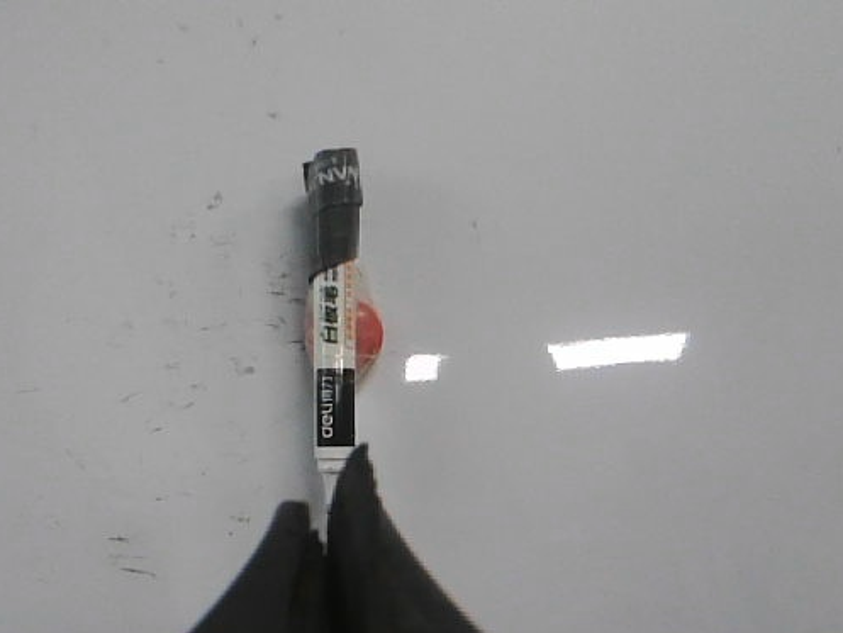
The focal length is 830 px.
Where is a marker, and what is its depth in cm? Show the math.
Position in the image: (334, 187)
Endpoints: (309, 327), (355, 326)
Apparent size = √((355 − 309)² + (327 − 326)²) = 46 px
True size ≈ 1.7 cm
Depth = focal length × true size / apparent size = 830 × 1.7 / 46 = 30.7 cm
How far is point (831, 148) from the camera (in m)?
0.329
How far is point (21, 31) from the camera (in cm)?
35.6
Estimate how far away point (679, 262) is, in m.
0.327
